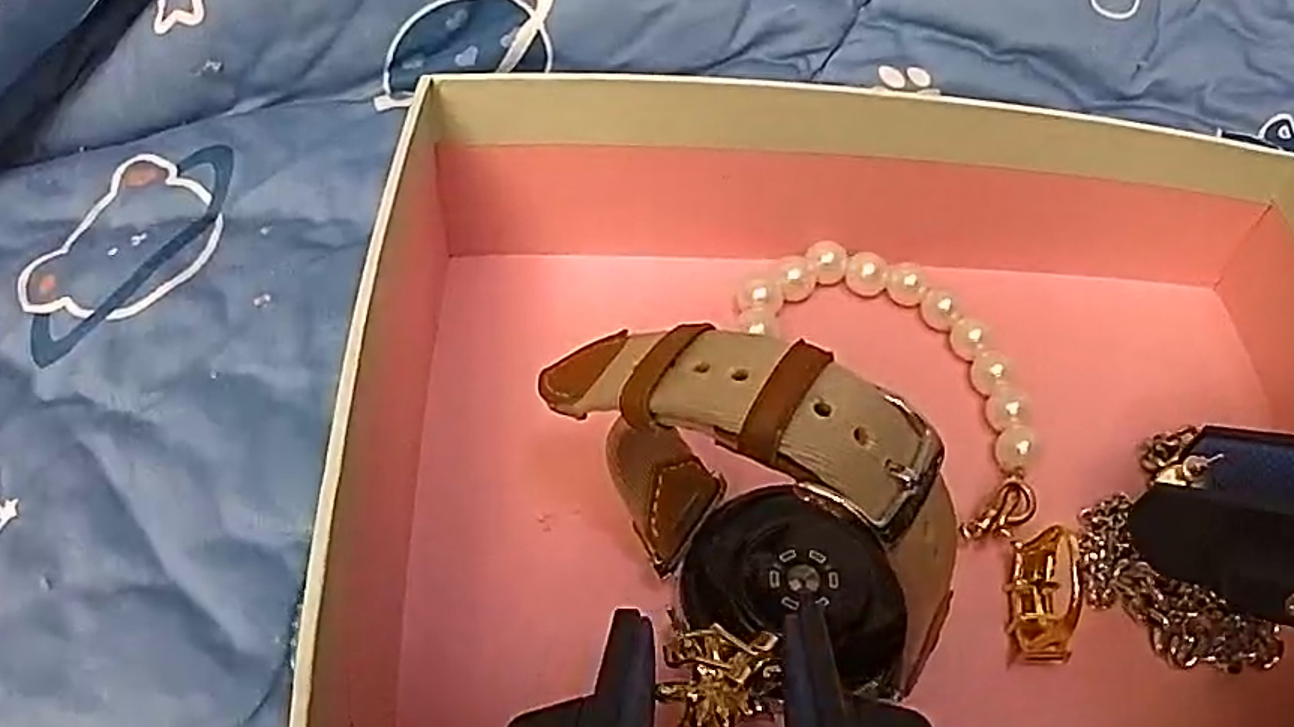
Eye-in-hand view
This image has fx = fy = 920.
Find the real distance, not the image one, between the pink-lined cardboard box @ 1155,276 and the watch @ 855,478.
14.7 cm
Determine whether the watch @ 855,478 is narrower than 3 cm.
nope
